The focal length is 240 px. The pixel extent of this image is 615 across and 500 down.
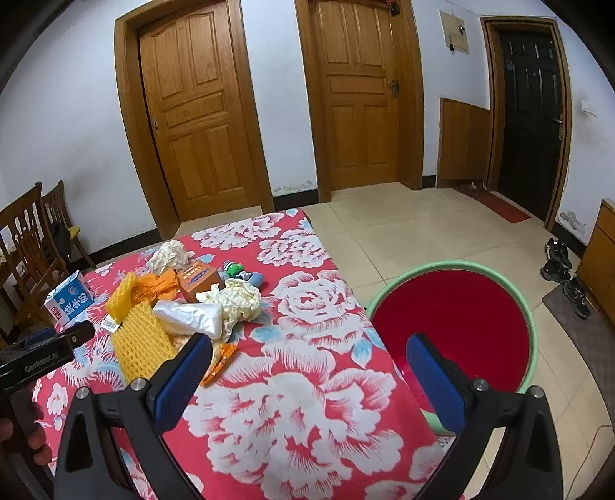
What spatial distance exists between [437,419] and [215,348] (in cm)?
22.0

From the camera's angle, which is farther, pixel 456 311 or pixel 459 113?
pixel 459 113

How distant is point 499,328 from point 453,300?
96 millimetres

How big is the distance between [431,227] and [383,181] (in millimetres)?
887

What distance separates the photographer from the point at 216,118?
57.29 inches

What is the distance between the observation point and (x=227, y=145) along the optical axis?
1.602 m

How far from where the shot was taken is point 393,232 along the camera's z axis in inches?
54.76

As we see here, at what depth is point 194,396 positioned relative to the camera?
0.180 meters

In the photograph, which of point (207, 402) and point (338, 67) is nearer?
point (207, 402)

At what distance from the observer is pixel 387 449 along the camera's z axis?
128 millimetres

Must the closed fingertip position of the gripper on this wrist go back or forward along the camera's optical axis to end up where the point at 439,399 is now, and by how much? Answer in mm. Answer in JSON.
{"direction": "back", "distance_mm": 60}

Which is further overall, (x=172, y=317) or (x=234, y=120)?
(x=234, y=120)

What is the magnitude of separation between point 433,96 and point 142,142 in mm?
2370

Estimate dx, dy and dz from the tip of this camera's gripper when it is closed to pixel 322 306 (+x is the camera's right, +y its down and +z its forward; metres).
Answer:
(0.015, 0.006, 0.126)

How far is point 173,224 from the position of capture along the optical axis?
5.917 feet

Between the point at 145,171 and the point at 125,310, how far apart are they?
1745 mm

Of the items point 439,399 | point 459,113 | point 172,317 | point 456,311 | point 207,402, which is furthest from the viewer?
point 459,113

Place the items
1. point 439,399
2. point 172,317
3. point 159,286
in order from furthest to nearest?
point 159,286 > point 172,317 > point 439,399

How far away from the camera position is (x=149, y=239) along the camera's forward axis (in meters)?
1.673

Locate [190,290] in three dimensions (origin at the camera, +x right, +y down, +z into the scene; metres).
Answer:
(-0.129, 0.025, 0.237)

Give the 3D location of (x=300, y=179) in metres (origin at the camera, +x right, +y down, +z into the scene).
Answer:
(-0.062, -0.665, 1.694)

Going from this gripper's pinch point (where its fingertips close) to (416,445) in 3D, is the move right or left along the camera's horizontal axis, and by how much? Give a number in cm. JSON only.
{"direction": "right", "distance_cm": 7.9}

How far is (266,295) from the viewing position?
281 millimetres

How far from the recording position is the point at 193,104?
1341mm

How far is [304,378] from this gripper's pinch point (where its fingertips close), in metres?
0.086

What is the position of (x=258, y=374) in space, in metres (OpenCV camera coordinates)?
(-0.045, 0.098, 0.197)

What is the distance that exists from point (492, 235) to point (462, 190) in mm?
842
